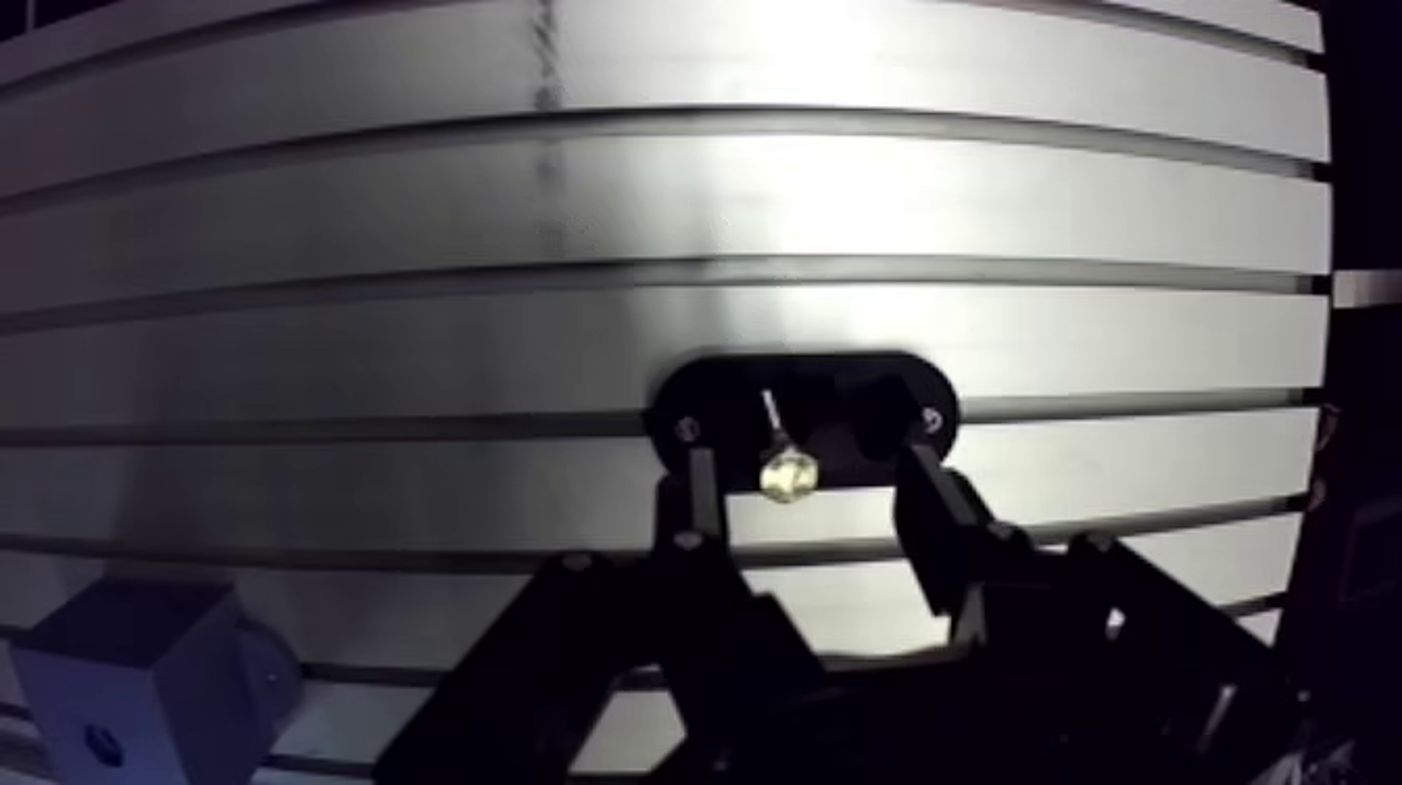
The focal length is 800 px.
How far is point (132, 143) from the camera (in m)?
0.24
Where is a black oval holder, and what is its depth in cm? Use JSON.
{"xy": [856, 397], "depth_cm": 24.7}
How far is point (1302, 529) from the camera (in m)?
0.29
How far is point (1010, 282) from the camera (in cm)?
26.2
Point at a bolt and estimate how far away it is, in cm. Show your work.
Position in the image: (783, 464)
Edges: (789, 445), (789, 502)
Size in pixels = 502 - 445 = 57 px
Actual size ≈ 1.6 cm
Distance from the camera = focal length · actual size / size in pixels = 800 · 1.6 / 57 = 22.5 cm
